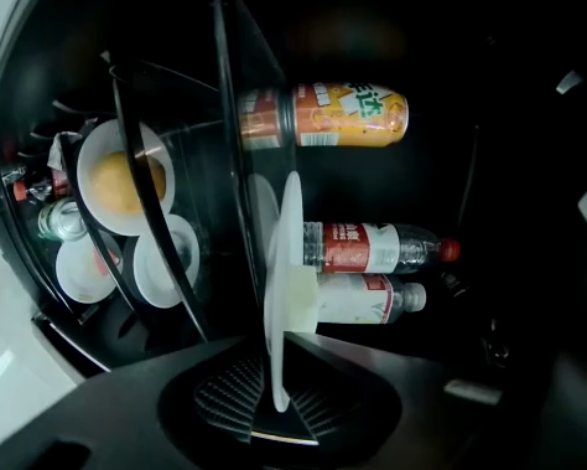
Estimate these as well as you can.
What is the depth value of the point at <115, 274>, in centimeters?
18.2 cm
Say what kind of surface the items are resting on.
The items are on glossy black shelves.
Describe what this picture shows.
A sideways view of dark shelves holding drink bottles, an orange can and white dishes, with a dark gripper holding a white plate-like object at the bottom edge.
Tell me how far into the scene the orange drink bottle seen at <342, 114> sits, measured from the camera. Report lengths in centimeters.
16.4 cm
